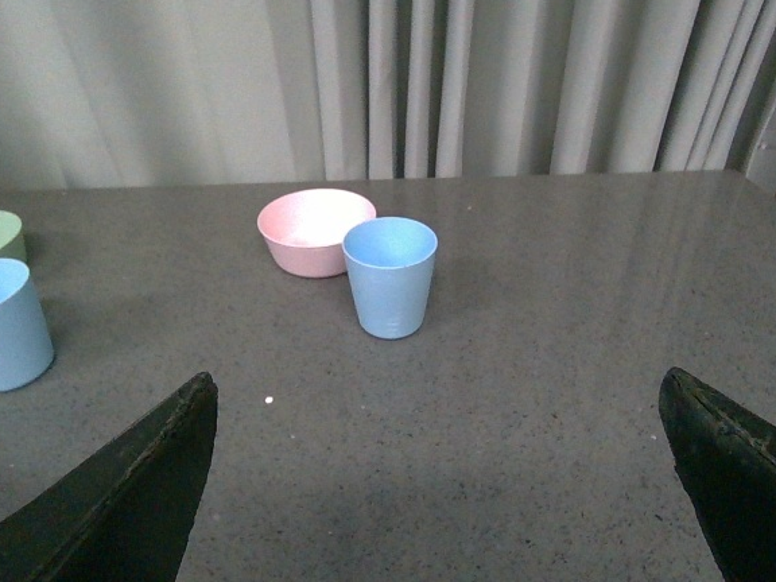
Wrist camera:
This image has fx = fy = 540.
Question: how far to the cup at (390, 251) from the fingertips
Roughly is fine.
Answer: 37 centimetres.

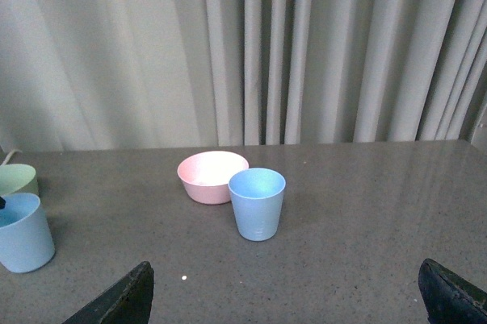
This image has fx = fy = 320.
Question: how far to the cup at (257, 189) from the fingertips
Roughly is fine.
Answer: 37 centimetres.

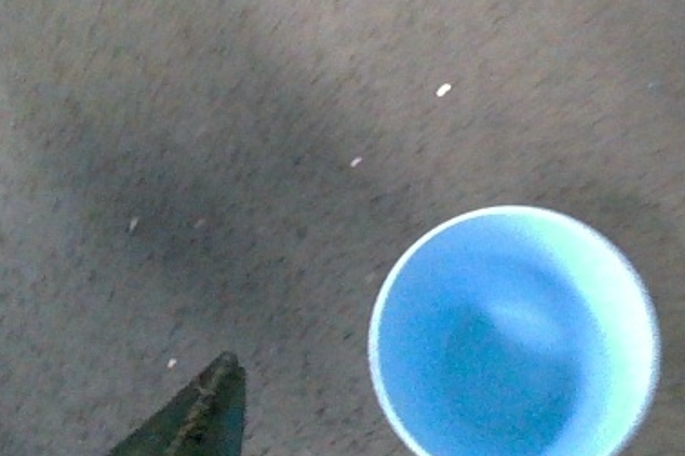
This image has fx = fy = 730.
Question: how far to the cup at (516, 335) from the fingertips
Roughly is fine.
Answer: 18 centimetres.

